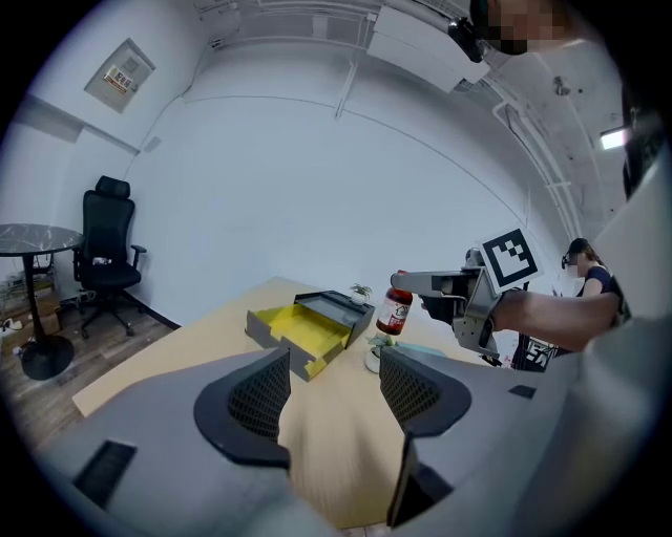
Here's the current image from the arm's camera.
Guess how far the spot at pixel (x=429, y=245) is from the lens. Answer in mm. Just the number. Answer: 1138
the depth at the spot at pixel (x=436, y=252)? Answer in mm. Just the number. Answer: 1150
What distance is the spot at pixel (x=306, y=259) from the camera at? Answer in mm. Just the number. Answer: 1055
